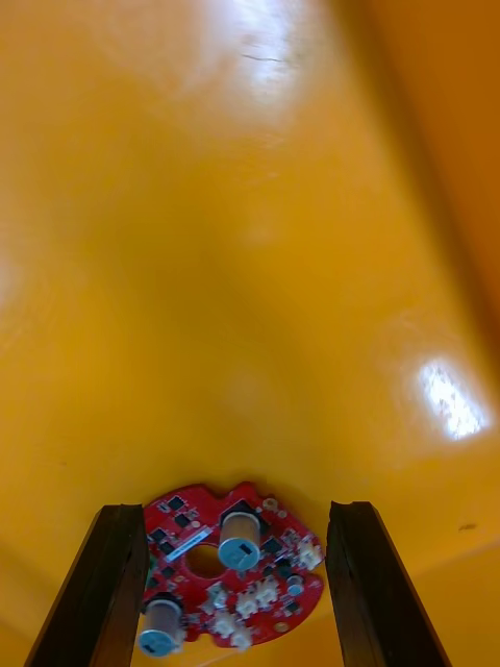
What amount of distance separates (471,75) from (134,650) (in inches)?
11.17

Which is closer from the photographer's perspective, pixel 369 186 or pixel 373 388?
pixel 369 186

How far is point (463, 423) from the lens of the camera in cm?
16.4

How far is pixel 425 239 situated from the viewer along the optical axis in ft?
0.438

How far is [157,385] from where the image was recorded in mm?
151

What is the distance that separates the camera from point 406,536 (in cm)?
18.9

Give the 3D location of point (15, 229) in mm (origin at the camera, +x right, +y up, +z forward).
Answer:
(-70, 29, 126)

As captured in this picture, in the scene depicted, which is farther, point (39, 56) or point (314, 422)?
point (314, 422)

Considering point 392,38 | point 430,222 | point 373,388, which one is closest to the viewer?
point 392,38

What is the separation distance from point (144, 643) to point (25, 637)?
0.251 ft

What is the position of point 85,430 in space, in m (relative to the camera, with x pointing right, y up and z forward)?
(-0.059, -0.041, 0.157)

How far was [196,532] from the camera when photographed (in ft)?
0.569

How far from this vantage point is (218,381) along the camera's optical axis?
151 mm

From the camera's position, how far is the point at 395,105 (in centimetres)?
11.7

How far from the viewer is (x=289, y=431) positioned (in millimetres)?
162

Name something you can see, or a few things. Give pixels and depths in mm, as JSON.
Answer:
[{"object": "round red circuit board", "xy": [229, 578], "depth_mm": 180}]

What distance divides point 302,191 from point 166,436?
0.103 meters

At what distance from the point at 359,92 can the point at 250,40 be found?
3.4 centimetres
